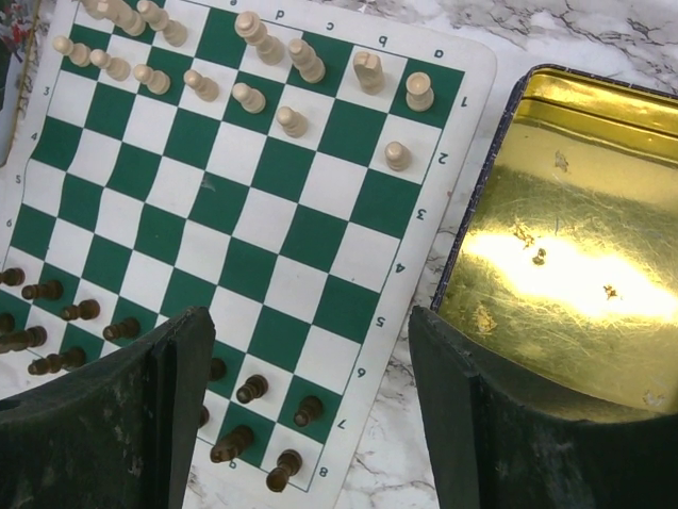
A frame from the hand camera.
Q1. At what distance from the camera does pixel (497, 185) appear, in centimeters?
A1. around 28.3 centimeters

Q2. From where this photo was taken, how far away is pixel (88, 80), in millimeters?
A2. around 349 millimeters

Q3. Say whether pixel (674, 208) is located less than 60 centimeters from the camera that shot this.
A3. yes

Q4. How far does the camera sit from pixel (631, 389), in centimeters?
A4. around 26.9 centimeters

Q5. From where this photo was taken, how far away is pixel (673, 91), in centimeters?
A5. around 26.7 centimeters

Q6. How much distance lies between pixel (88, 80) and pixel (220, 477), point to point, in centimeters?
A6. around 31.5 centimeters

